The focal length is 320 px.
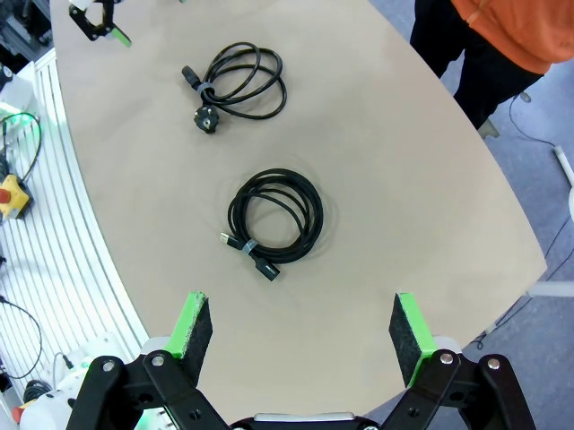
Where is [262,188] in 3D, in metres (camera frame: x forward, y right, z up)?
(0.449, -0.036, 0.046)

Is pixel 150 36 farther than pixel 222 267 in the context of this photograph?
Yes

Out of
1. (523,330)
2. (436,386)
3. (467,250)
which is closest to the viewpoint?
(436,386)

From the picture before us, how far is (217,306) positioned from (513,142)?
5.409ft

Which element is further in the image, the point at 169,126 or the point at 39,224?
the point at 39,224

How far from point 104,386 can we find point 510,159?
5.805 feet

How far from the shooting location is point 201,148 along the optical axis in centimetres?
47.0

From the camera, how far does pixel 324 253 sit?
1.452 ft

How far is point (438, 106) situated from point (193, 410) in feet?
1.768

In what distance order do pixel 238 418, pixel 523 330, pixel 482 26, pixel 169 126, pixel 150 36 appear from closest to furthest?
pixel 238 418, pixel 169 126, pixel 150 36, pixel 482 26, pixel 523 330

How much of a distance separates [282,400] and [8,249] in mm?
743

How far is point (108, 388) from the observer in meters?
0.076

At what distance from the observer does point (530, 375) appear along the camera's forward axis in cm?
118.0

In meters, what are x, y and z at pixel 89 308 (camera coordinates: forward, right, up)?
(0.578, -0.413, -0.180)

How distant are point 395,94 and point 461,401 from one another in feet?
1.593

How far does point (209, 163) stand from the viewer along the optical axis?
1.529 feet

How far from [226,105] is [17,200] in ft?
1.838

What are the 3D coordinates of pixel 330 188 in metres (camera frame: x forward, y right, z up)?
(0.456, 0.059, 0.047)

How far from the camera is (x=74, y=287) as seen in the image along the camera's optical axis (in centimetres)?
58.6

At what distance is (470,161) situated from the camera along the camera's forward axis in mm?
459

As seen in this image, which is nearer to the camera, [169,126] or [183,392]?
[183,392]

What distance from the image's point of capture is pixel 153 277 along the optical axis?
0.442 meters

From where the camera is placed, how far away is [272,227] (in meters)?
0.449
